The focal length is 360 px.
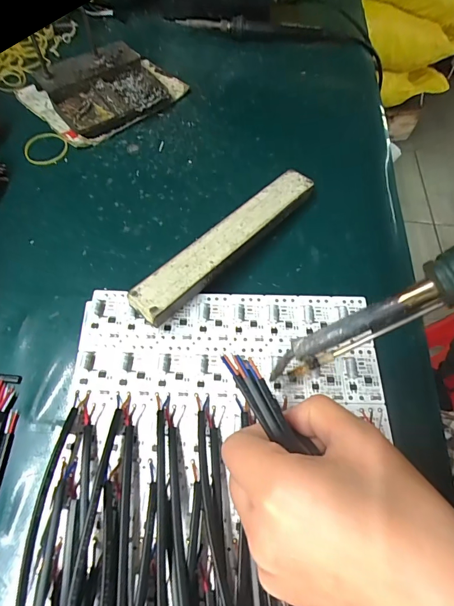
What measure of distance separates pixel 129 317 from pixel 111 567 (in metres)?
0.146

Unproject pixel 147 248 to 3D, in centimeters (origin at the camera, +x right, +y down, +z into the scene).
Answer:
(-6.8, -4.7, 31.2)

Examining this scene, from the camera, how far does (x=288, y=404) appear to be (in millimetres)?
239

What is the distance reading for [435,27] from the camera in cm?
104.4

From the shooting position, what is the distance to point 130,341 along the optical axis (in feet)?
0.837

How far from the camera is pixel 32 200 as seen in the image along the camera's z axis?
333mm

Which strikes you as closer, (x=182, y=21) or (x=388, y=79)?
(x=182, y=21)

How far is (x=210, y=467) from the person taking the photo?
8.57 inches

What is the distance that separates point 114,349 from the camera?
0.824 ft

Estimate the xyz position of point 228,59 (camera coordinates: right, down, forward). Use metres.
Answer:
(0.002, -0.307, 0.459)

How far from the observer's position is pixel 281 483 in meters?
0.144

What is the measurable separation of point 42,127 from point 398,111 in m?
1.293

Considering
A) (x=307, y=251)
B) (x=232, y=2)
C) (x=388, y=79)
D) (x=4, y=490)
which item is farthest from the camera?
(x=388, y=79)

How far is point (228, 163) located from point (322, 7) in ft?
0.919

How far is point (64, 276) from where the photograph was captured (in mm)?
297

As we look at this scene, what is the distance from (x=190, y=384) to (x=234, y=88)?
359mm

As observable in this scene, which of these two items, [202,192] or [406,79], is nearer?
[202,192]

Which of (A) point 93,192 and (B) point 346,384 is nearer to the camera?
(B) point 346,384

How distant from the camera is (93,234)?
0.318 metres

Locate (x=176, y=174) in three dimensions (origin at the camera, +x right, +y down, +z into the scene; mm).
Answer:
(-49, -125, 355)

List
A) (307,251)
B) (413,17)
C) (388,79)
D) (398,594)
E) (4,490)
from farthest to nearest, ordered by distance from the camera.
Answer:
(388,79)
(413,17)
(307,251)
(4,490)
(398,594)

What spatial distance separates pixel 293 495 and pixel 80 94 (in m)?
0.423

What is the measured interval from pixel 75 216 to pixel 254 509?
0.282m
